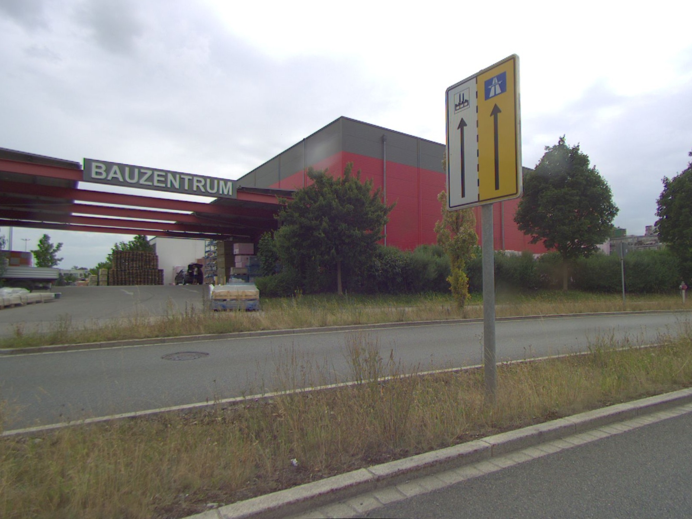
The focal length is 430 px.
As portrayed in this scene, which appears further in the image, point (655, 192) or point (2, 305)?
point (655, 192)

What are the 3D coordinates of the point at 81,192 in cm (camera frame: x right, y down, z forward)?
(-1529, -374, 2520)

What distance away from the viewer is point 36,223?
122 ft

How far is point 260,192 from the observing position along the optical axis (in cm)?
2606

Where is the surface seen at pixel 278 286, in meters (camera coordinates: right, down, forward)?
(-3.30, 1.30, 21.01)

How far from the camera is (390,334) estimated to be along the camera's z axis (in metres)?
9.59

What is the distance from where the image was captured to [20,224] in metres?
36.5

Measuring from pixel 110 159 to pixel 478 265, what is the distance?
19.9m

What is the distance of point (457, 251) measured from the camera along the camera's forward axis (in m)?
14.4

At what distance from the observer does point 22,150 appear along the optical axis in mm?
19522

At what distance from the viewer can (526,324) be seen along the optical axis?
1156 cm

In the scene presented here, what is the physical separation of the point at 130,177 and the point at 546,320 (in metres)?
20.2

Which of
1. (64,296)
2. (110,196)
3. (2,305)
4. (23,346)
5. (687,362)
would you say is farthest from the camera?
(110,196)

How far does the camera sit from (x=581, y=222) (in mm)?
23064

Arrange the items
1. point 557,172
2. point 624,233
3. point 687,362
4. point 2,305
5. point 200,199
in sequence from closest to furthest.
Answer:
point 687,362 → point 2,305 → point 557,172 → point 200,199 → point 624,233

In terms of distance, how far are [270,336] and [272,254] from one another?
15663mm

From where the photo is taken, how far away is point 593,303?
15.3m

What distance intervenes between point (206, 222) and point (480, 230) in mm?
24634

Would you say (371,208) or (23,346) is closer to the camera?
(23,346)

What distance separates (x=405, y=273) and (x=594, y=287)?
13812 mm

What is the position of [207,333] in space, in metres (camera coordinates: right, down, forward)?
(-2.93, 1.52, 9.15)

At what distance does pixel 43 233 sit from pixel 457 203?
61.7 m

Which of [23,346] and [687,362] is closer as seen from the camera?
[687,362]
